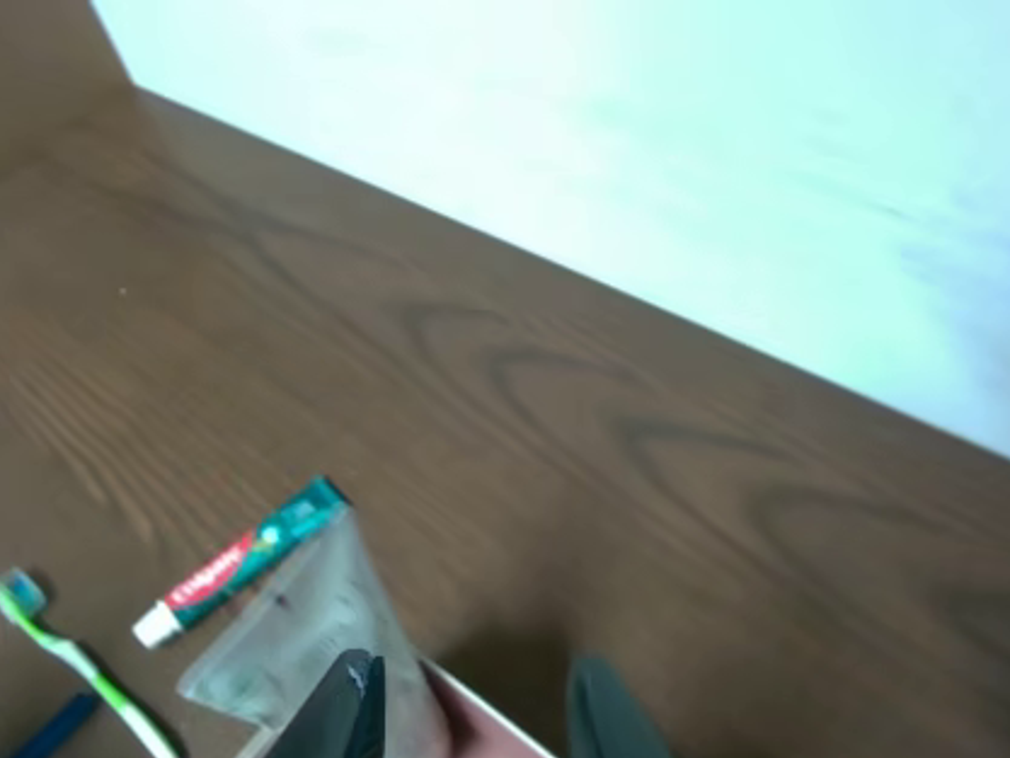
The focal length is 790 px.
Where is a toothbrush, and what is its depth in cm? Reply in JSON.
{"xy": [20, 596], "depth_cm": 50.4}
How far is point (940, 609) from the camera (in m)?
0.42
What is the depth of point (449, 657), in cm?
44.7
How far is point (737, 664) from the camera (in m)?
0.42
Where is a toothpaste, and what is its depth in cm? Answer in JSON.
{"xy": [175, 613], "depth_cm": 46.7}
